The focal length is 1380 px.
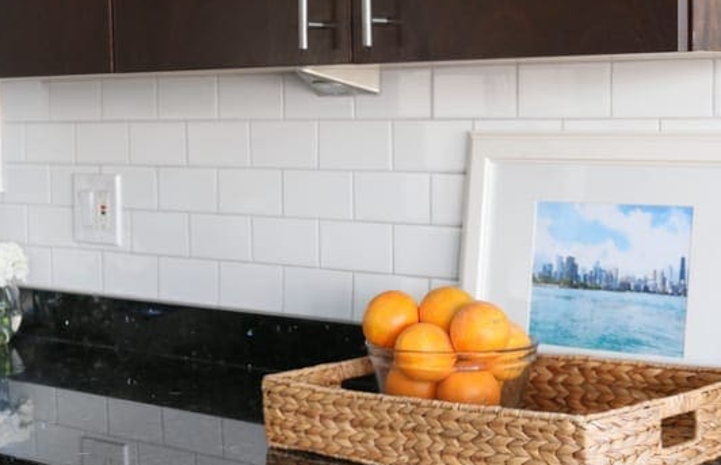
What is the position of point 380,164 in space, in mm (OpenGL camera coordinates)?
(33, 113, -2304)

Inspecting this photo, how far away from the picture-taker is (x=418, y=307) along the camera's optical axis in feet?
6.30

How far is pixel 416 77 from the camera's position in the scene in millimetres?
2229

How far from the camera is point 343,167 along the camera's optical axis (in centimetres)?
236

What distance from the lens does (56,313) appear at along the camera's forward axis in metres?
2.88

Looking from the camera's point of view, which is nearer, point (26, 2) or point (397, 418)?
point (397, 418)

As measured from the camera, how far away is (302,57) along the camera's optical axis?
1.97 meters

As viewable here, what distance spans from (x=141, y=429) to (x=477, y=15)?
81 centimetres

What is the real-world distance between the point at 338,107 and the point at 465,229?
348 millimetres

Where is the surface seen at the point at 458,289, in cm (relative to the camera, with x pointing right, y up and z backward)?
(14, -8, -196)

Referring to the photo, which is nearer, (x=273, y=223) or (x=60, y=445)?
(x=60, y=445)

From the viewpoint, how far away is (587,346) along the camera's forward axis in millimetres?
2023

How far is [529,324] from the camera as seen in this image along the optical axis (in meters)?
2.08

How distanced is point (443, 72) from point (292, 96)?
335 mm

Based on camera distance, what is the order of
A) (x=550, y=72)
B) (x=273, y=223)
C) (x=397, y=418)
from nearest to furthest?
(x=397, y=418) → (x=550, y=72) → (x=273, y=223)

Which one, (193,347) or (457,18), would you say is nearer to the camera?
(457,18)

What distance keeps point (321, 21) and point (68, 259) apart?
3.66ft

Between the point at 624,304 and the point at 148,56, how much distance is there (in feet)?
2.71

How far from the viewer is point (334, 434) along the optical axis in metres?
1.81

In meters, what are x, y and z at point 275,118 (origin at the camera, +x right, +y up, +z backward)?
(-0.15, 0.20, -2.44)

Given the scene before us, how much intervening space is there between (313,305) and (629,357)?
2.12ft

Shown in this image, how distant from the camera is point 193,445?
1.96 meters

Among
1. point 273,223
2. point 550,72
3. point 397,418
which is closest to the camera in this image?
point 397,418
